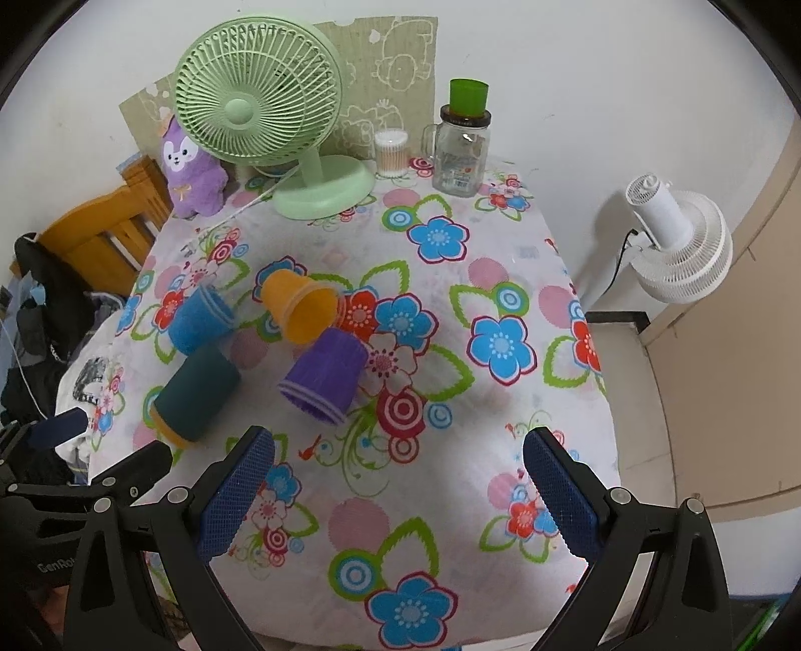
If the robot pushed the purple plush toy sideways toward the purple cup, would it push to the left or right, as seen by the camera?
right

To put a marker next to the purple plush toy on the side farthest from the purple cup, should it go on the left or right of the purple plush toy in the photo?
left

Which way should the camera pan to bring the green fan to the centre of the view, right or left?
left

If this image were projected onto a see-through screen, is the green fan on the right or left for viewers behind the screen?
right

